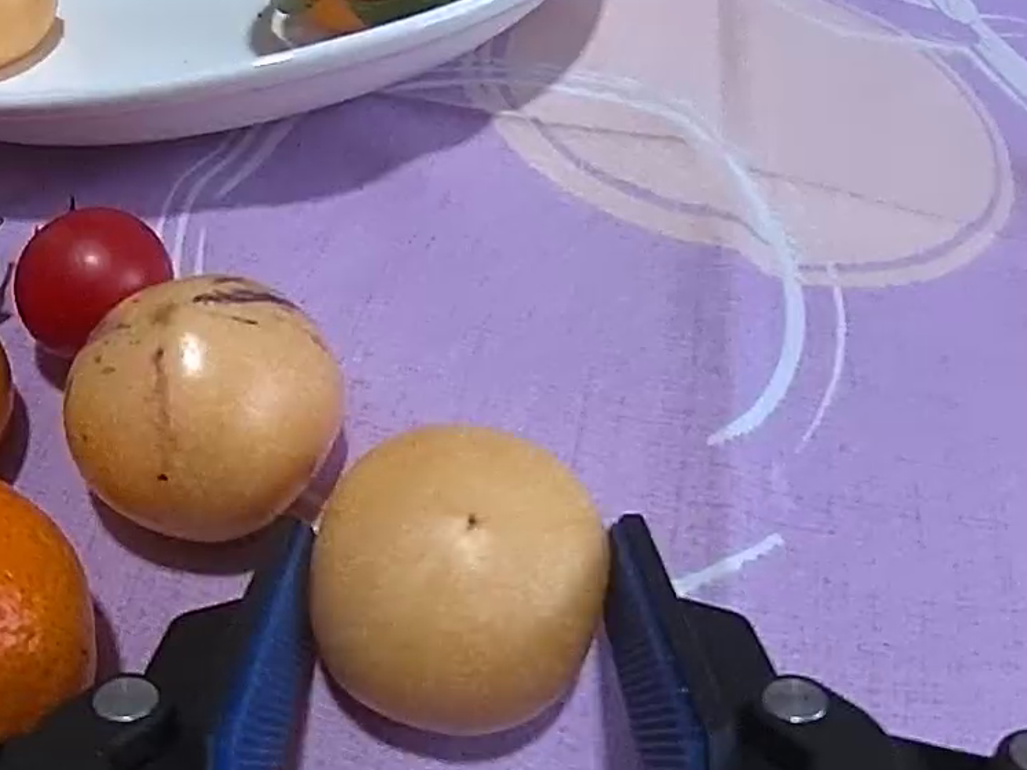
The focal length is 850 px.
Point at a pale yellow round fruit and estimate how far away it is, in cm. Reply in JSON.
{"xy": [457, 577], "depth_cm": 10.4}
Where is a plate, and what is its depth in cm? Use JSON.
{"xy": [167, 43], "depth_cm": 22.5}
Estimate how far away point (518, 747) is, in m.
0.116
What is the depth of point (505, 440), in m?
0.120
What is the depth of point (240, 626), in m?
0.092
